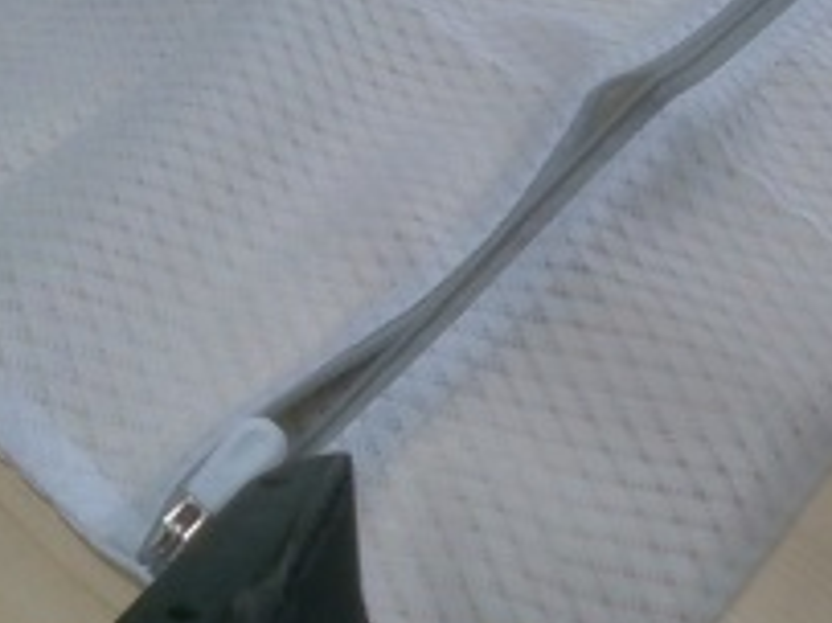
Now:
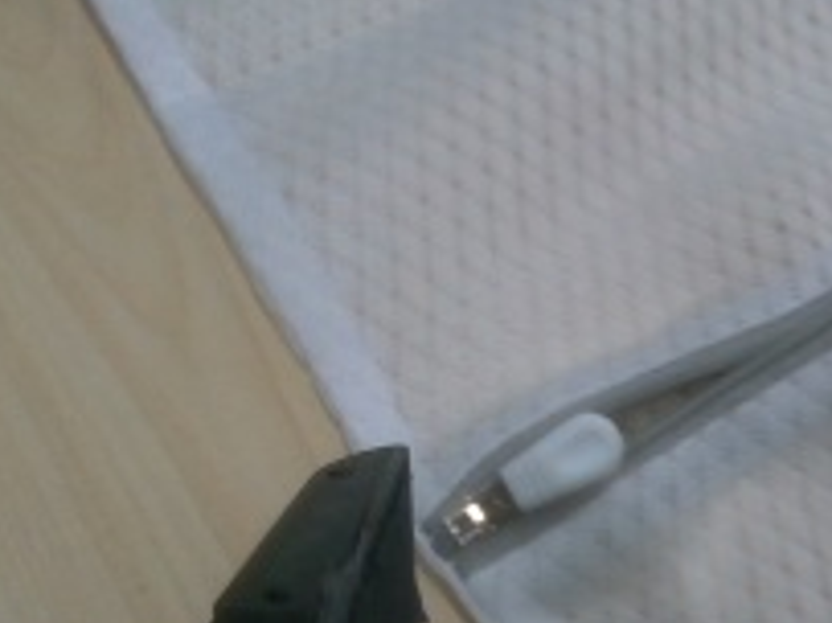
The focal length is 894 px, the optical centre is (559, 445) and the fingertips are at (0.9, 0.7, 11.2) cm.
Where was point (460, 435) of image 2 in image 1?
[159, 479]
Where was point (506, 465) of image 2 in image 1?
[190, 482]
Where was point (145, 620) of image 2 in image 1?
out of view
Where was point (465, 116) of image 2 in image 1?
[104, 220]
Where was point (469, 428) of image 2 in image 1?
[168, 471]
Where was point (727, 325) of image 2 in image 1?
[371, 325]
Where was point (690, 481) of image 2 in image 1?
[367, 455]
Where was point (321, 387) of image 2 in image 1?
[26, 475]
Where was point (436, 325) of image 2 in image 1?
[120, 396]
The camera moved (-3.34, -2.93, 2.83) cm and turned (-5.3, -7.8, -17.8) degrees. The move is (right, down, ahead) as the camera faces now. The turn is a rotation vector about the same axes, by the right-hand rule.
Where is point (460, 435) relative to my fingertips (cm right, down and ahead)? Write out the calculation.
Same point in image 1: (159, 479)
Lens distortion: small
With the camera's turn undone = (159, 479) rotated by (5.3, 7.8, 17.8) degrees = (314, 297)
Parallax in x = 314 - 460 = -146 px
Pixels from centre = 314 - 559 = -245 px
Depth = (focal length × move right - pixels from centre × move ahead) / parallax = (894 × (-3.34) - (-245) × 2.83) / (-146) = (-2985.96 - (-693.35)) / (-146) = -2292.61 / (-146) = 15.7 cm
Right of the camera = (x - centre x) × depth / focal length = (460 - 559) × 15.7 / 894 = -1.7 cm
Down from the camera = (y - centre y) × depth / focal length = (435 - 445) × 15.7 / 894 = -0.2 cm
Offset = (right, down, depth) - fingertips = (-1.7, -0.2, 15.7) - (0.9, 0.7, 11.2) = (-2.6, -0.9, 4.5) cm
Would the fingertips close on that exact spot? no
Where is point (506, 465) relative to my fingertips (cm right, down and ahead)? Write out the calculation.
Same point in image 1: (190, 482)
Lens distortion: small
With the camera's turn undone = (190, 482) rotated by (5.3, 7.8, 17.8) degrees = (341, 309)
Parallax in x = 341 - 506 = -165 px
Pixels from centre = 341 - 559 = -218 px
Depth = (focal length × move right - pixels from centre × move ahead) / parallax = (894 × (-3.34) - (-218) × 2.83) / (-165) = (-2985.96 - (-616.94)) / (-165) = -2369.02 / (-165) = 14.4 cm
Right of the camera = (x - centre x) × depth / focal length = (506 - 559) × 14.4 / 894 = -0.9 cm
Down from the camera = (y - centre y) × depth / focal length = (465 - 445) × 14.4 / 894 = 0.3 cm
Offset = (right, down, depth) - fingertips = (-0.9, 0.3, 14.4) - (0.9, 0.7, 11.2) = (-1.8, -0.4, 3.2) cm
Would the fingertips close on that exact spot? no
